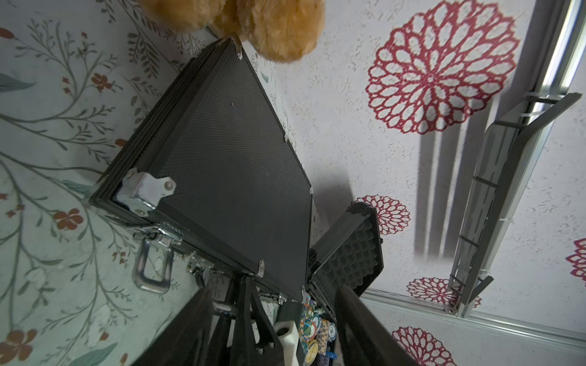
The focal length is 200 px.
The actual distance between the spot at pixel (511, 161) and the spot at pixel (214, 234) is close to 409 mm.
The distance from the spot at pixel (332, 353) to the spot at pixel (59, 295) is 187 mm.
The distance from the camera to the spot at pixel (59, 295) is 141 mm.
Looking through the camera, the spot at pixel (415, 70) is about 351 mm away.
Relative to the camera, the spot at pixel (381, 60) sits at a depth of 358 mm.
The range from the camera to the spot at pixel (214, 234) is 164 mm.
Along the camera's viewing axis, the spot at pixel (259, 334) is 202 mm out.
